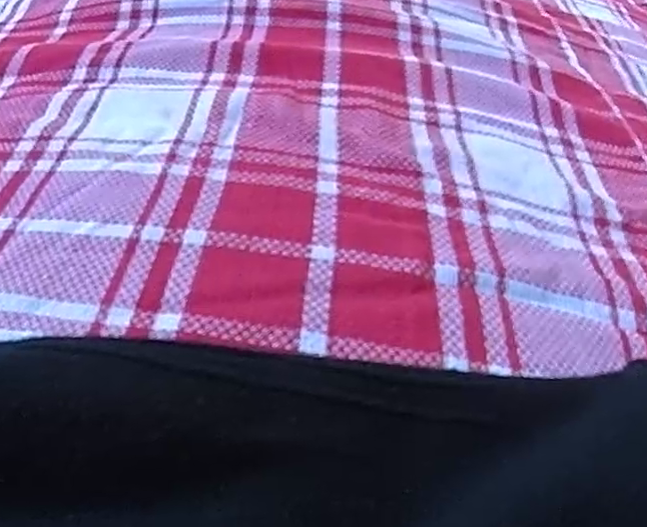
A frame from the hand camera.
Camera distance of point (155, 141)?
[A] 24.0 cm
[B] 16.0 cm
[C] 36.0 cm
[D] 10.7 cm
A
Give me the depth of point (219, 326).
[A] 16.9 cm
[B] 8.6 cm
A
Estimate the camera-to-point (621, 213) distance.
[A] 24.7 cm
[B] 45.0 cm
A
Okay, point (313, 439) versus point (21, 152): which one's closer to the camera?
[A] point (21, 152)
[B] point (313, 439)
B
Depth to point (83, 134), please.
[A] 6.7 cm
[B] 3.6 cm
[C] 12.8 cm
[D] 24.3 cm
D
